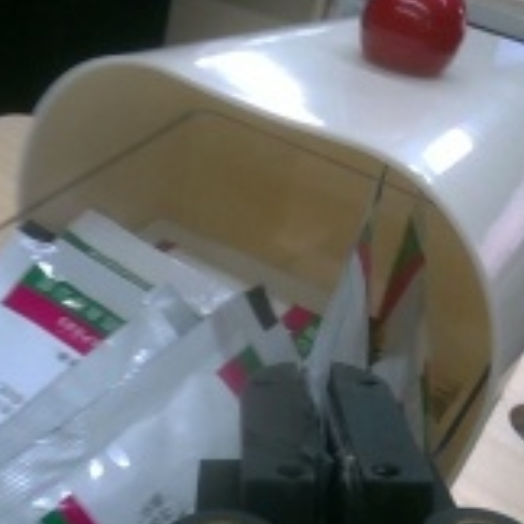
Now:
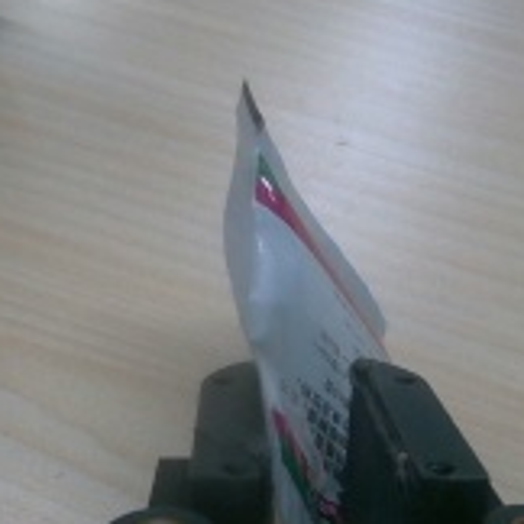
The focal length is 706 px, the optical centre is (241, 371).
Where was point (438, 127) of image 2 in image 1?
out of view
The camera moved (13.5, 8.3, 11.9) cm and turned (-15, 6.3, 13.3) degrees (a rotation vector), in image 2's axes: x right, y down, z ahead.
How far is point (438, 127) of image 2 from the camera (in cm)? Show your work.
Same point in image 1: out of view, so can't triangulate
Depth by eye ≈ 22.6 cm
